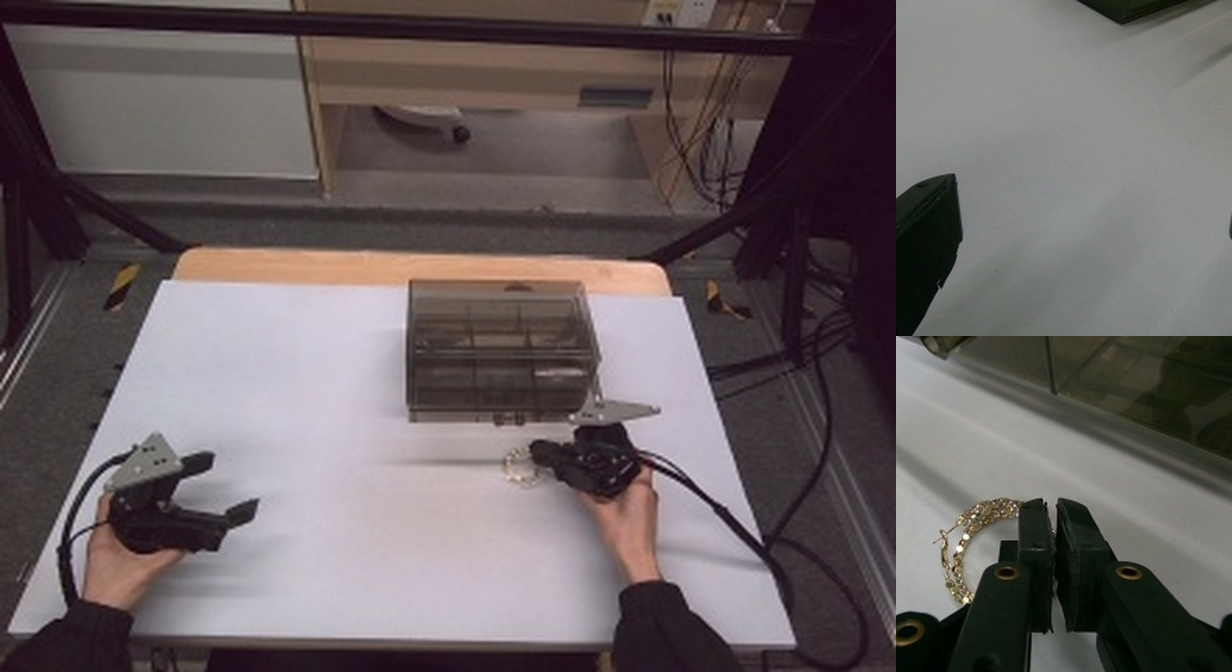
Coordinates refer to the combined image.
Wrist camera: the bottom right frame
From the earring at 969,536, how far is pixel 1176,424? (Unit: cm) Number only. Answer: 11.3
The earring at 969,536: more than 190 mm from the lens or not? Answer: no
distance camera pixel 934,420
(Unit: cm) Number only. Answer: 17.0
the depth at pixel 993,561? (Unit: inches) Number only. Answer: 4.8
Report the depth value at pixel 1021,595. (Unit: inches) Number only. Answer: 2.5
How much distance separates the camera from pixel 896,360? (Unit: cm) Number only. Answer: 20.9
